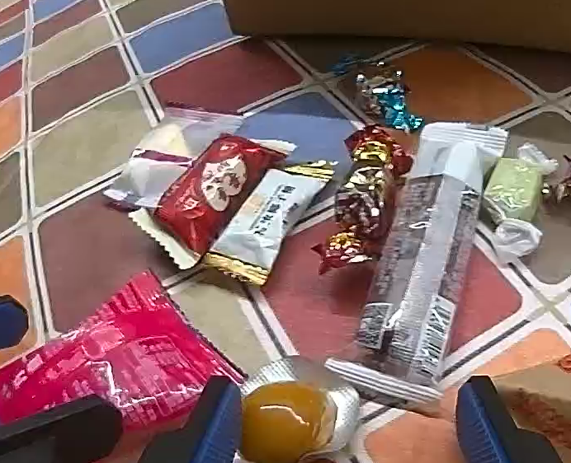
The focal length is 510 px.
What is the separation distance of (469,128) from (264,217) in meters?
0.082

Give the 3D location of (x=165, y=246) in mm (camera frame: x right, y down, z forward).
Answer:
(-41, 5, 170)

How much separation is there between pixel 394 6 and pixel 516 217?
0.130 meters

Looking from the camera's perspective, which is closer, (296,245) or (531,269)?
(531,269)

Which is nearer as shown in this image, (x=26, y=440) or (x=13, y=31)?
(x=26, y=440)

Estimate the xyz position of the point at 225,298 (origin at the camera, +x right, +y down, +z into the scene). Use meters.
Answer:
(-0.020, 0.022, 0.166)

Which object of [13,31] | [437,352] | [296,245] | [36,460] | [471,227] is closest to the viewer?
[36,460]

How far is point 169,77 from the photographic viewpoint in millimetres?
271

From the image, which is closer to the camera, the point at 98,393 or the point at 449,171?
the point at 98,393

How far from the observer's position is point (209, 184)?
0.178 m

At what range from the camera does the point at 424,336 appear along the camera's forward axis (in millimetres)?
130

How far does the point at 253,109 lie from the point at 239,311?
0.107 meters

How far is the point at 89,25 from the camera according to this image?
36.5 cm

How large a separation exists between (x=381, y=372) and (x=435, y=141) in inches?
3.50

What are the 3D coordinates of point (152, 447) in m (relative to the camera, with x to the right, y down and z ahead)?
(-0.027, 0.042, 0.091)

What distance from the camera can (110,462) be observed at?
131 mm

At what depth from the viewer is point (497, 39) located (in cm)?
22.0

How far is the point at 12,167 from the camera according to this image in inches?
9.97

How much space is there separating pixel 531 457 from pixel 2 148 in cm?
30.4

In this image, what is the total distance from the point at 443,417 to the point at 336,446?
0.030m

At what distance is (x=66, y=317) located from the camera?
0.177 metres

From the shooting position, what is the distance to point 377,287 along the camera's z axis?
141 millimetres

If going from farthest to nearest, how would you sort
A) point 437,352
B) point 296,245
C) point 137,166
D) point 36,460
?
point 137,166
point 296,245
point 437,352
point 36,460
